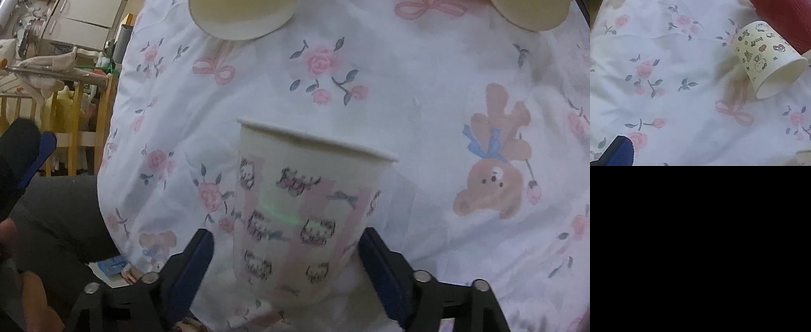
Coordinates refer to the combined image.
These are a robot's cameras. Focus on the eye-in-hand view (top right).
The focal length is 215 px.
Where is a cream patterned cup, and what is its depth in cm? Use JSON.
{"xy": [769, 60], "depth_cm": 21.4}
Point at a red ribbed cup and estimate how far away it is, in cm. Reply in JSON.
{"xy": [788, 14], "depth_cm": 26.3}
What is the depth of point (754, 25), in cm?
24.1
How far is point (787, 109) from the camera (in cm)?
26.3
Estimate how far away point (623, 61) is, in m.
0.233
